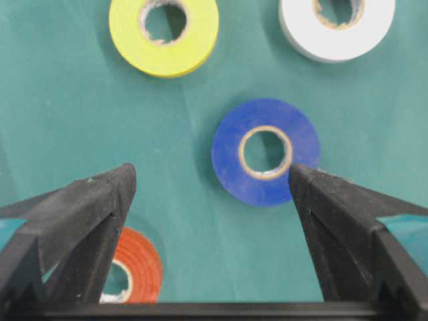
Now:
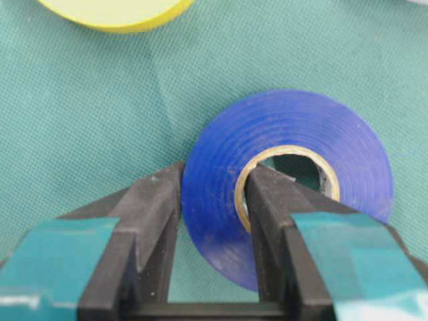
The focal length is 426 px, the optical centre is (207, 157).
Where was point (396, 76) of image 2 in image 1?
[311, 99]
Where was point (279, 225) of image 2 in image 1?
on the gripper
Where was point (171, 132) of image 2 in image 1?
[192, 130]
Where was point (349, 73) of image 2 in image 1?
[286, 98]
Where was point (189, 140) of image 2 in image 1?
[202, 134]
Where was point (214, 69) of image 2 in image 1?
[215, 96]
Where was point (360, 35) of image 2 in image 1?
[291, 78]
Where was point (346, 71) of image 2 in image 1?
[284, 97]
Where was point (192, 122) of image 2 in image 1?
[203, 124]
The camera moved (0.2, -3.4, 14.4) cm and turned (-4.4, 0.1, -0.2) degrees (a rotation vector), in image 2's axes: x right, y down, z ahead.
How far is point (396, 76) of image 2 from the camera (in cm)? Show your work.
Match in image 1: (311, 99)
Lens distortion: small
With the camera's turn undone = (311, 99) rotated by (4.4, -0.1, 0.2) degrees = (312, 66)
Parallax in x = 312 - 396 = -84 px
Pixels from centre = 312 - 207 = 105 px
Depth = (focal length * move right - pixels from centre * move ahead) / parallax = (426 * 0.2 - 105 * 14.4) / (-84) = (85.2 - 1512) / (-84) = -1426.8 / (-84) = 17.0 cm
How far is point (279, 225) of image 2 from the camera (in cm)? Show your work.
Match in image 1: it moves with the camera, so can't triangulate
Depth: about 9.5 cm
